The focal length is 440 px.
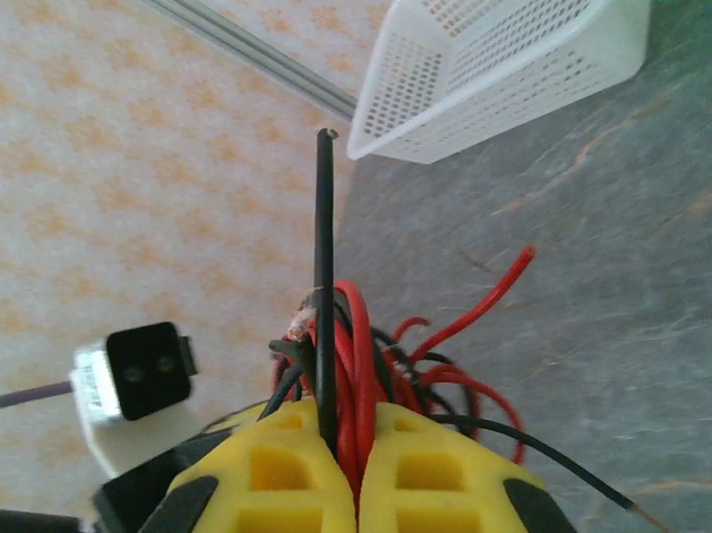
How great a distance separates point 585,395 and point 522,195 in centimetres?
19.7

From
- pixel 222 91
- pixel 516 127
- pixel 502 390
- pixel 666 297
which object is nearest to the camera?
pixel 666 297

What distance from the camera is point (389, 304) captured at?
0.553 m

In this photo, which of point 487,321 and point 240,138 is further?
point 240,138

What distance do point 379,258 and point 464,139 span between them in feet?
0.657

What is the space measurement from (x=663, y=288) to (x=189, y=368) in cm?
29.8

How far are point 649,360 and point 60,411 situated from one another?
2.277 ft

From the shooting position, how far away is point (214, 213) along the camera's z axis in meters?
0.737

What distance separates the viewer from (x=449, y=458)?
7.1cm

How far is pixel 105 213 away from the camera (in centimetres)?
65.6

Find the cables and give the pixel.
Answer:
[356, 390]

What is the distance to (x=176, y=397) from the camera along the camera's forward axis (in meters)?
0.217

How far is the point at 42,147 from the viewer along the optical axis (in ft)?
2.039

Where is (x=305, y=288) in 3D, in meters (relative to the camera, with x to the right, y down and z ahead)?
(-0.093, 0.039, 0.809)

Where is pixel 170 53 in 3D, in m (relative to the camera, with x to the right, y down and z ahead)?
(-0.304, -0.349, 0.719)

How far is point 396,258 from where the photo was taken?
1.890 ft

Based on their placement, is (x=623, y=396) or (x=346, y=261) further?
(x=346, y=261)

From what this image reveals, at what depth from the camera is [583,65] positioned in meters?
0.334
